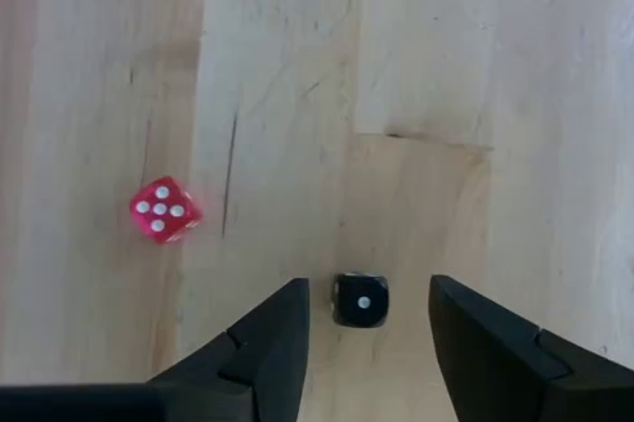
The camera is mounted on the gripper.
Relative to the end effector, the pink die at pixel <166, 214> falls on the left.
